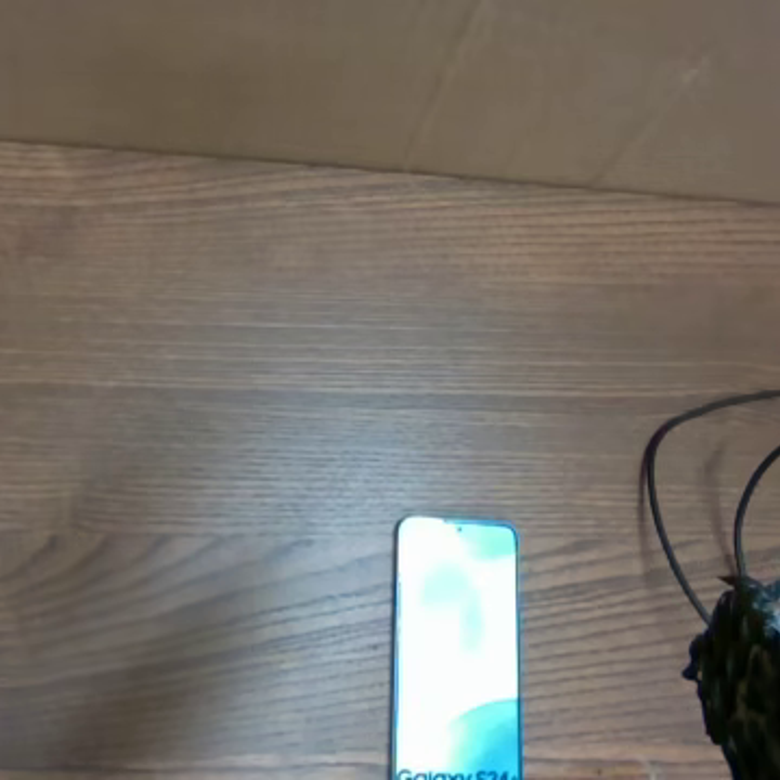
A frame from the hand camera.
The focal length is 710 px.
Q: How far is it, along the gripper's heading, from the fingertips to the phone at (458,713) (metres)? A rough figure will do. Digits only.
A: 0.21
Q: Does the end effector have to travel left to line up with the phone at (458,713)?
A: Nope
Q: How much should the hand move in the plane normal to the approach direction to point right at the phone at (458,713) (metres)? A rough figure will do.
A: right 0.08, down 0.27
